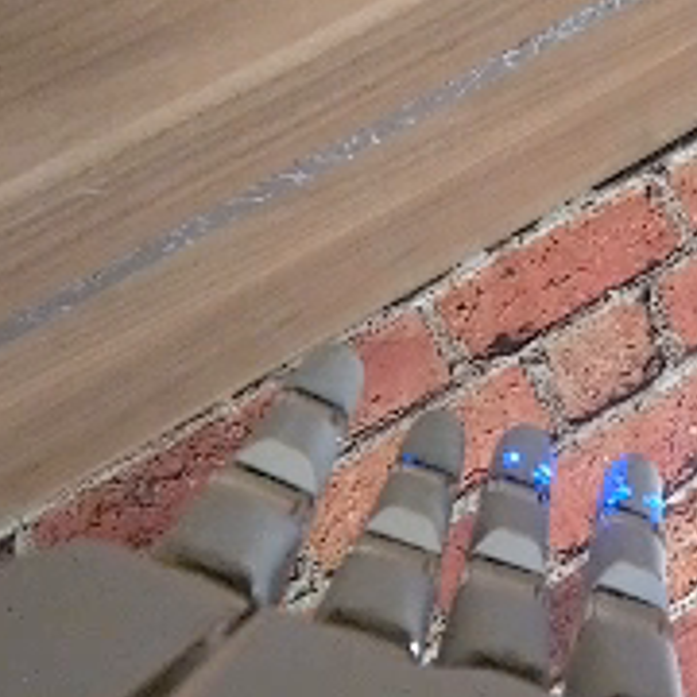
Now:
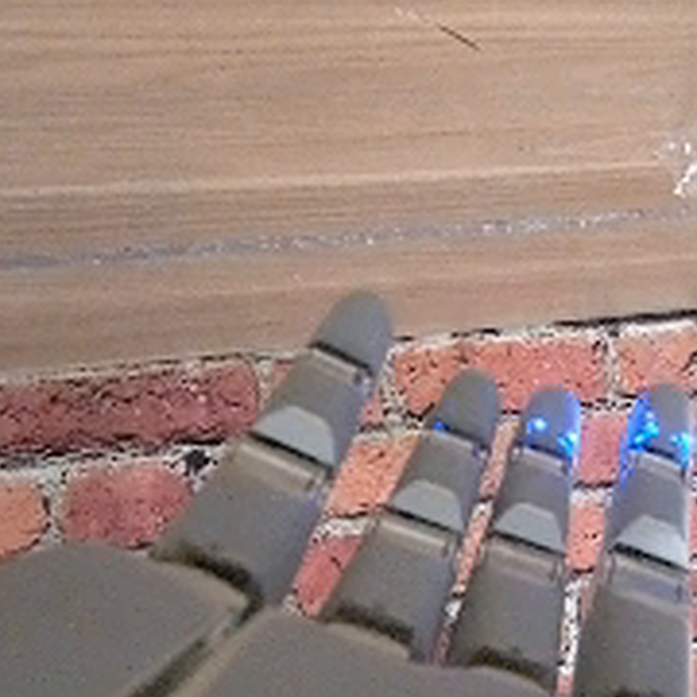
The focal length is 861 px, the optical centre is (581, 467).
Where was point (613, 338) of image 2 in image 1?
[663, 176]
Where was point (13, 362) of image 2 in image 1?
[38, 485]
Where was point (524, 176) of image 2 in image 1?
out of view
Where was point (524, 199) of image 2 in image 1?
out of view
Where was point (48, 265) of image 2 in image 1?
[15, 337]
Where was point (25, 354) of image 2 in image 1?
[44, 471]
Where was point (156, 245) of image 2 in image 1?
[130, 253]
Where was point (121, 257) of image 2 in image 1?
[96, 289]
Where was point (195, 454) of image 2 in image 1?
hidden
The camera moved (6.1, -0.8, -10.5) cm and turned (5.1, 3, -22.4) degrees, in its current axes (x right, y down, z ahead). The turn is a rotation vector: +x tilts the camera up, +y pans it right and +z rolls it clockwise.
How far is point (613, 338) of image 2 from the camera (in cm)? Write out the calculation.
In image 1: (663, 176)
Lens distortion: small, but non-square pixels can throw off triangulation
Depth by eye ≈ 78.5 cm
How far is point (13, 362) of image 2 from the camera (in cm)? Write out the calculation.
In image 1: (38, 485)
Lens distortion: small, but non-square pixels can throw off triangulation
Depth by eye ≈ 60.4 cm
